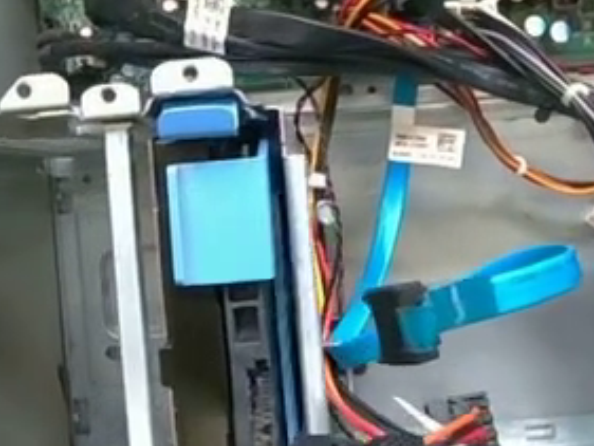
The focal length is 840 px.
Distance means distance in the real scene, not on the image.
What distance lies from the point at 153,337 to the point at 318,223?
0.284 feet

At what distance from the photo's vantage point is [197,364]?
0.186m

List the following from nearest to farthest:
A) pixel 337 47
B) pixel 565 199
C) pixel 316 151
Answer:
pixel 337 47, pixel 316 151, pixel 565 199

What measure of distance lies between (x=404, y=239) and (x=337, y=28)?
118 millimetres

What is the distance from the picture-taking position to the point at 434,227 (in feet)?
1.097

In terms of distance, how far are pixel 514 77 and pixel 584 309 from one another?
11.9 centimetres

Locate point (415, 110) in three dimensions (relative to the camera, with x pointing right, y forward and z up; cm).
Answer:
(4.3, 30.3, 4.1)

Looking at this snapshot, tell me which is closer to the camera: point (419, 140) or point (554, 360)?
point (419, 140)

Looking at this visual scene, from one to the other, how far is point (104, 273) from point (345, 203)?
0.099 meters

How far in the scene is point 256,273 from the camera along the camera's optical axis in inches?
7.09

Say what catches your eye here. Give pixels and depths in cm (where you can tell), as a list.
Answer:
- silver metal cage (125, 273): 18.3 cm
- loose blue flat wire (463, 303)

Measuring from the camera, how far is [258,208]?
18.0 cm

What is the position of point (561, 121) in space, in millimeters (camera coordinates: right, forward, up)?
(104, 328, 40)

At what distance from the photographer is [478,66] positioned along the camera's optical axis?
0.258m

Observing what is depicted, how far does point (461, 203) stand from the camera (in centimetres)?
33.4

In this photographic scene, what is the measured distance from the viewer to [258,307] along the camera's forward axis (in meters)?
0.185

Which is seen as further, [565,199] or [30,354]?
[565,199]

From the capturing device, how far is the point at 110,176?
18.3 cm
